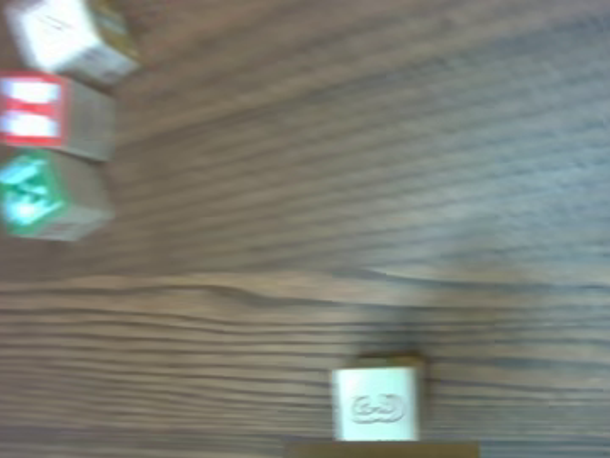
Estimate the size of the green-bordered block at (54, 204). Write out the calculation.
Actual span: about 4.3 cm
Endpoints: (29, 150), (70, 239)
Span in pixels = sqrt((70 - 29)^2 + (239 - 150)^2) = 98 px
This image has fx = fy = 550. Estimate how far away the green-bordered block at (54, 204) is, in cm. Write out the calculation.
Depth = focal length * actual span / span in pixels = 550 * 4.3 / 98 = 24.1 cm
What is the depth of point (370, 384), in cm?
20.7
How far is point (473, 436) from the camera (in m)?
0.230
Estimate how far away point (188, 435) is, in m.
0.257
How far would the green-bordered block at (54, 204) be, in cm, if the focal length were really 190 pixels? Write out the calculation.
Depth = focal length * actual span / span in pixels = 190 * 4.3 / 98 = 8.3 cm
